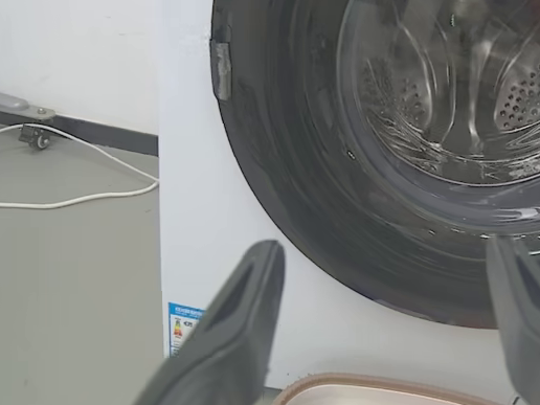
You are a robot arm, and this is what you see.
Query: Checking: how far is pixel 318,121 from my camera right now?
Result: 46.8 cm
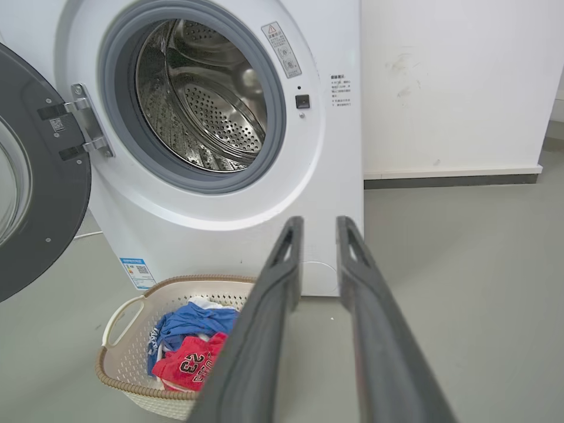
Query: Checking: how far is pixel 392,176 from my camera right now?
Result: 111.0 cm
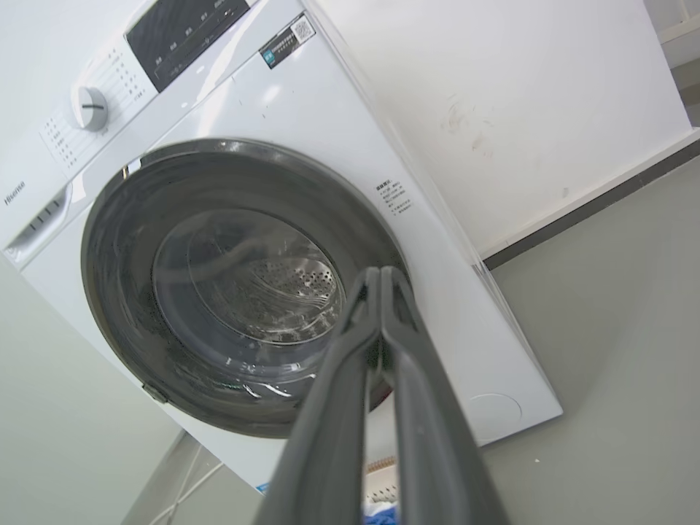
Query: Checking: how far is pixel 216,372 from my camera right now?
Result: 62.3 cm
